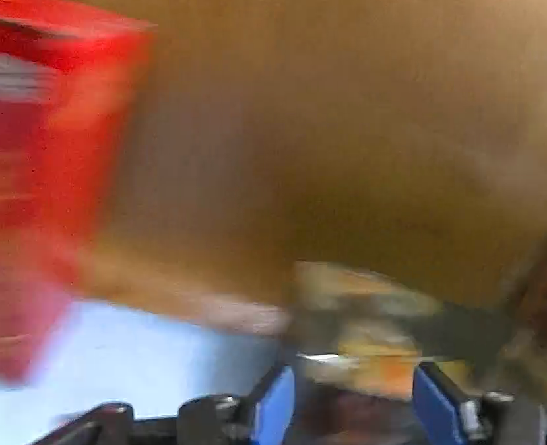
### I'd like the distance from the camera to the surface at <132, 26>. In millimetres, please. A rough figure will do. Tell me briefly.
257mm or so.

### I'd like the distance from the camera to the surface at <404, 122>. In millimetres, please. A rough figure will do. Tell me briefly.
317mm or so.

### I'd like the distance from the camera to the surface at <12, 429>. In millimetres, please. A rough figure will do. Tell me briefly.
219mm or so.

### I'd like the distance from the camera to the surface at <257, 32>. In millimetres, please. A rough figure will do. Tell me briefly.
288mm or so.

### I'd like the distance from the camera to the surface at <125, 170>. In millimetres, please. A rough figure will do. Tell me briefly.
329mm or so.

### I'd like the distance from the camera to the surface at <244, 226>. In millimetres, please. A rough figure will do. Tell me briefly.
358mm or so.

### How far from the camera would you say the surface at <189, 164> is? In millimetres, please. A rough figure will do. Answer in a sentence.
I'd estimate 331mm.

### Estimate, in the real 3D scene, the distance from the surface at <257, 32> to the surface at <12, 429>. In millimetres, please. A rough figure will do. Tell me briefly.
Close to 266mm.

